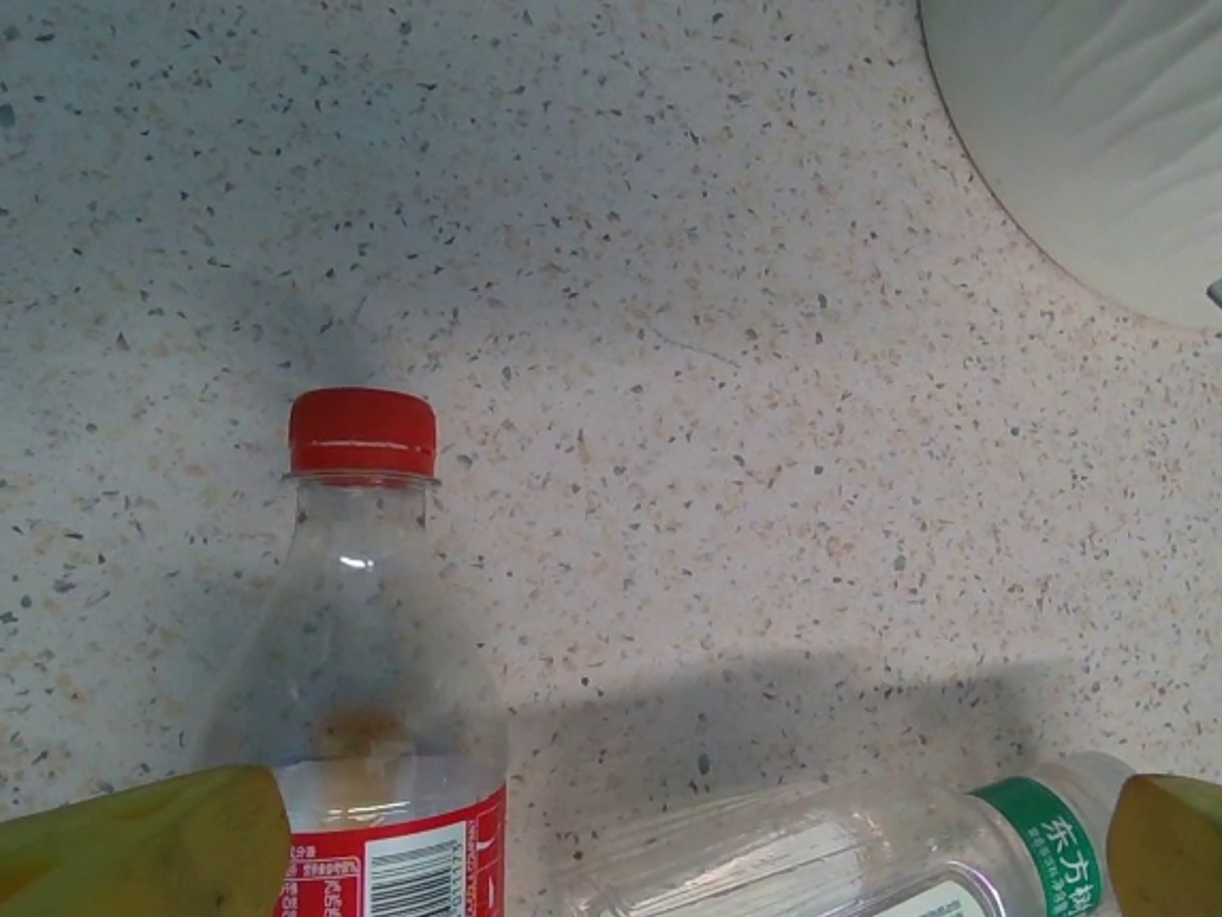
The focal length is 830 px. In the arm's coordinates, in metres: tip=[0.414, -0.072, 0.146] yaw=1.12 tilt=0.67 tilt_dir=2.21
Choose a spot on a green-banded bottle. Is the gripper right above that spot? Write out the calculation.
Green-banded bottle: at (855, 898)
Where the gripper would land: (522, 697)
Error right in the picture ≈ 0.066 m
Error up in the picture ≈ -0.040 m
Picture right, in the arm's axes = (cos(yaw), sin(yaw)) = (cos(1.12), sin(1.12)) = (0.436, 0.900)
Picture up, in the arm's axes = (-sin(yaw), cos(yaw)) = (-0.900, 0.436)
Move = error right × picture right + error up × picture up = 0.066 × (0.436, 0.900) + (-0.040) × (-0.900, 0.436) = (0.065, 0.042) m
New position = tip + move = (0.414, -0.072) + (0.065, 0.042) = (0.479, -0.030) m
Distance to move = √(0.065² + 0.042²) = 0.077 m
Lined up (within 0.02 m)? 0.077 ≥ 0.02, so no
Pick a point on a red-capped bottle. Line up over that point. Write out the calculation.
Red-capped bottle: at (372, 706)
Where the gripper would land: (522, 697)
Error right in the picture ≈ -0.036 m
Error up in the picture ≈ 0.004 m
Picture right, in the arm's axes = (cos(yaw), sin(yaw)) = (cos(1.12), sin(1.12)) = (0.436, 0.900)
Picture up, in the arm's axes = (-sin(yaw), cos(yaw)) = (-0.900, 0.436)
Move = error right × picture right + error up × picture up = -0.036 × (0.436, 0.900) + 0.004 × (-0.900, 0.436) = (-0.019, -0.031) m
New position = tip + move = (0.414, -0.072) + (-0.019, -0.031) = (0.395, -0.103) m
Distance to move = √((-0.019)² + (-0.031)²) = 0.036 m
Lined up already (within 0.02 m)? 0.036 ≥ 0.02, so no
